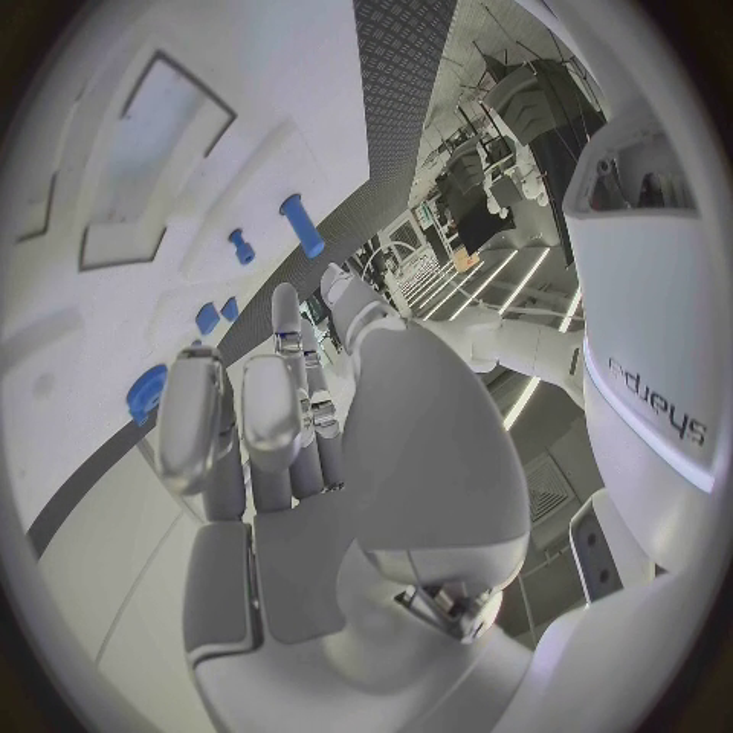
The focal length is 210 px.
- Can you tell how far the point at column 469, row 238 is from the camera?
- about 249.4 cm
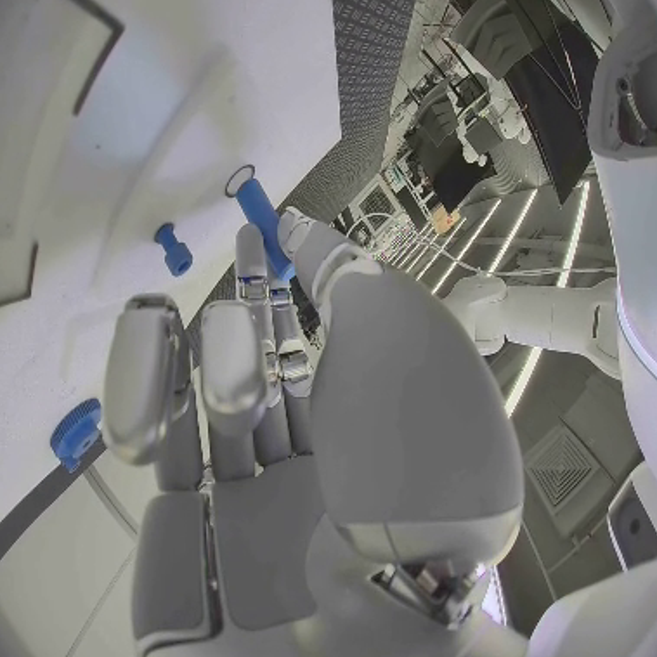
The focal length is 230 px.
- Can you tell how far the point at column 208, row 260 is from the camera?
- about 17.2 cm
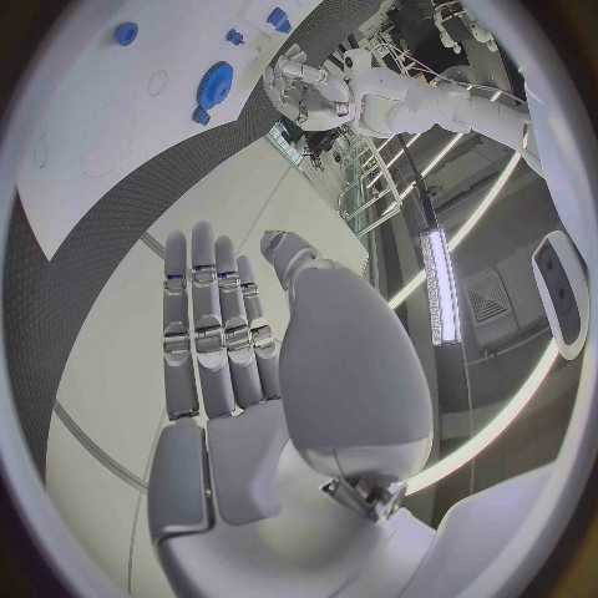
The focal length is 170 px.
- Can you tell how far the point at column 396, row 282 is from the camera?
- about 236.3 cm
